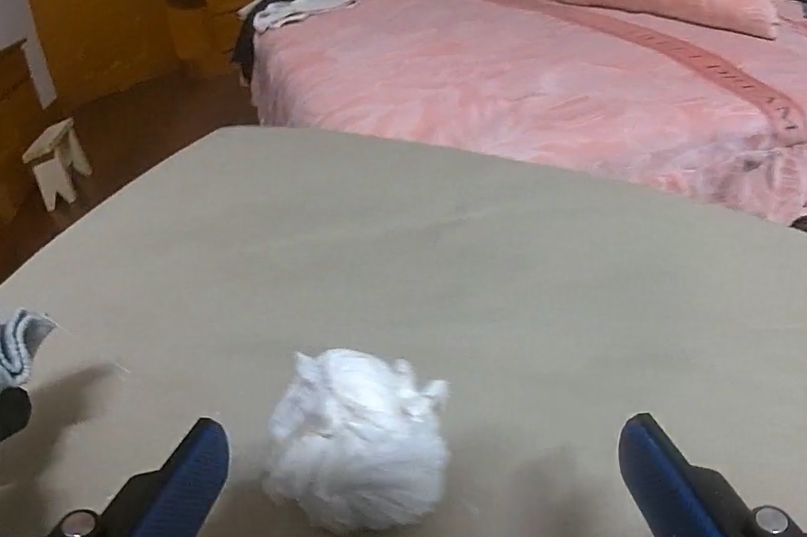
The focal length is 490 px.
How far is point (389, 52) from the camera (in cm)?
73.5
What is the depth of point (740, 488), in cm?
13.7
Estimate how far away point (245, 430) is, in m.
0.177
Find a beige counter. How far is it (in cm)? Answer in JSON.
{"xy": [503, 280], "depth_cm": 23.3}
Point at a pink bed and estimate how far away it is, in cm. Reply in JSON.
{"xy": [551, 89], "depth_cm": 57.1}
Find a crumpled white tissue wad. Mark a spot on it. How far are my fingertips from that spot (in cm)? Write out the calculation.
Where the fingertips would meet: at (428, 415), depth ≈ 12.9 cm
Crumpled white tissue wad: at (360, 462), depth ≈ 13.2 cm
Ahead = object depth - fingertip depth = 13.2 - 12.9 = 0.3 cm
Right of the fingertips ≈ -1.9 cm
Down from the fingertips ≈ 1.6 cm
Straight-line distance = sqrt(ahead^2 + right^2 + down^2) = sqrt(0.3^2 + (-1.9)^2 + 1.6^2) = 2.5 cm
